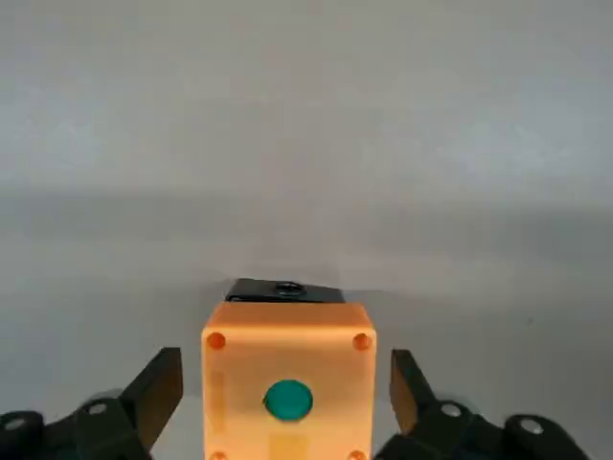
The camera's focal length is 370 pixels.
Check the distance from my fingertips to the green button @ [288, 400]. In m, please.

Roughly 0.021 m.

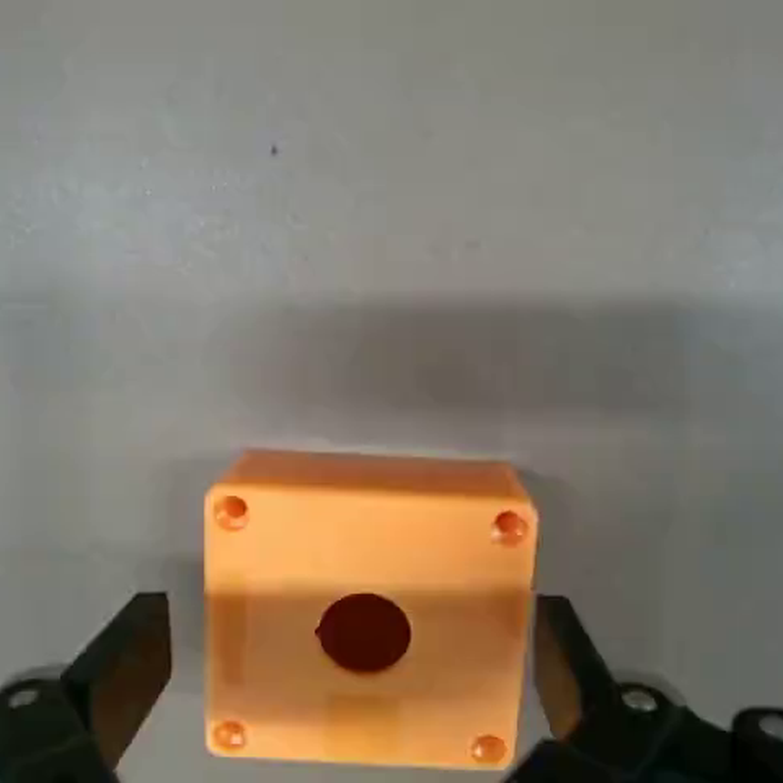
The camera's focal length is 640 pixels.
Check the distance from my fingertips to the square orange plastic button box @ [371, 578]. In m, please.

Roughly 0.013 m.

